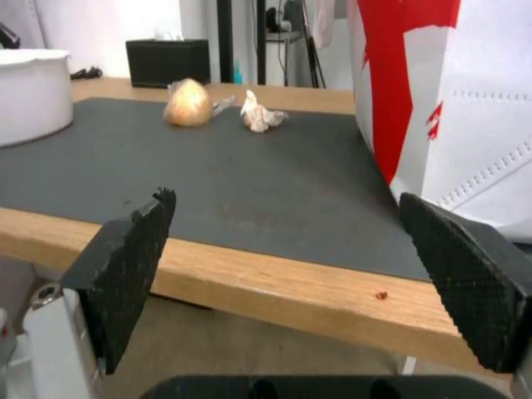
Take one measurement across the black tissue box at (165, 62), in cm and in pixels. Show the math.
Real span ≈ 22.7 cm
Edge pixels: (129, 64), (209, 61)
Span in pixels = √((209 − 129)² + (64 − 61)²) = 80 px
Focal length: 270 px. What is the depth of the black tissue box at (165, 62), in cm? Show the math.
Distance from the camera = focal length × real span ÷ span in pixels = 270 × 22.7 ÷ 80 = 76.6 cm
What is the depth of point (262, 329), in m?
1.138
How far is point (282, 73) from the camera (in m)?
1.862
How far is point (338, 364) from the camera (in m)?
1.013
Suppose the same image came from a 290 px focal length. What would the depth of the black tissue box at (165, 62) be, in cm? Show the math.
Distance from the camera = focal length × real span ÷ span in pixels = 290 × 22.7 ÷ 80 = 82.3 cm
